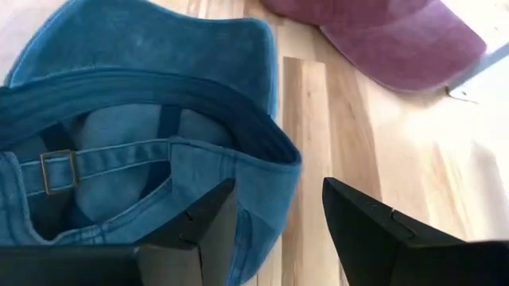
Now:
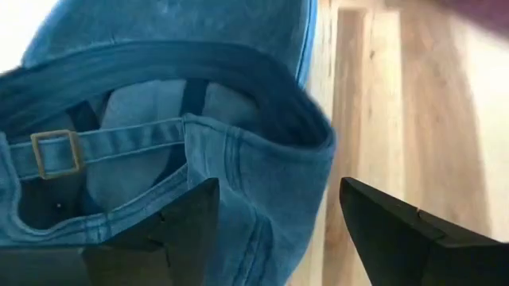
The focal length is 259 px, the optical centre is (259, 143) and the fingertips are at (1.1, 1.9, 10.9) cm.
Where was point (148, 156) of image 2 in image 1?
[129, 171]
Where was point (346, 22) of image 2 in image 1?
[289, 68]
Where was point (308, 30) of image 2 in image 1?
[273, 78]
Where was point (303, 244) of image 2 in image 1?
[278, 235]
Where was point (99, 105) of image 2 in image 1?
[72, 125]
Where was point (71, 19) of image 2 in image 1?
[53, 45]
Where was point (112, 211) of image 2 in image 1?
[106, 222]
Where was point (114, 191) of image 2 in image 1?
[103, 204]
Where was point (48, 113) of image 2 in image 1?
[29, 132]
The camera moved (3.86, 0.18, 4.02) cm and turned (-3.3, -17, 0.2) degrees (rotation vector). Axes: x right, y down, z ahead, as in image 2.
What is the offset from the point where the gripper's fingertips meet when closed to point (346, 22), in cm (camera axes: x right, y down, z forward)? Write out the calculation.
In image 1: (289, 68)
Lens distortion: small
With the camera's turn undone = (289, 68) rotated by (3.3, 17, -0.2) degrees = (373, 44)
Parallax in x = 373 - 346 = 27 px
Pixels from centre = 373 - 259 = 114 px
Depth = (focal length * move right - pixels from centre * move ahead) / parallax = (259 * 3.86 - 114 * 4.02) / 27 = (999.74 - 458.28) / 27 = 541.46 / 27 = 20.1 cm
Right of the camera = (x - centre x) * depth / focal length = (346 - 259) * 20.1 / 259 = 6.8 cm
Down from the camera = (y - centre y) * depth / focal length = (22 - 143) * 20.1 / 259 = -9.4 cm
From the fingertips = (right, down, depth) - fingertips = (6.8, -9.4, 20.1) - (1.1, 1.9, 10.9) = (5.7, -11.3, 9.2) cm
If I closed now, would that point be between the fingertips? no
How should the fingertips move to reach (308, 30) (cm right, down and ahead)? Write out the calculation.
In image 1: (273, 78)
Lens distortion: small
With the camera's turn undone = (273, 78) rotated by (3.3, 17, -0.2) degrees = (354, 57)
Parallax in x = 354 - 308 = 46 px
Pixels from centre = 354 - 259 = 95 px
Depth = (focal length * move right - pixels from centre * move ahead) / parallax = (259 * 3.86 - 95 * 4.02) / 46 = (999.74 - 381.9) / 46 = 617.84 / 46 = 13.4 cm
Right of the camera = (x - centre x) * depth / focal length = (308 - 259) * 13.4 / 259 = 2.5 cm
Down from the camera = (y - centre y) * depth / focal length = (30 - 143) * 13.4 / 259 = -5.8 cm
From the fingertips = (right, down, depth) - fingertips = (2.5, -5.8, 13.4) - (1.1, 1.9, 10.9) = (1.4, -7.7, 2.5) cm
If I closed now, would that point be between the fingertips? no
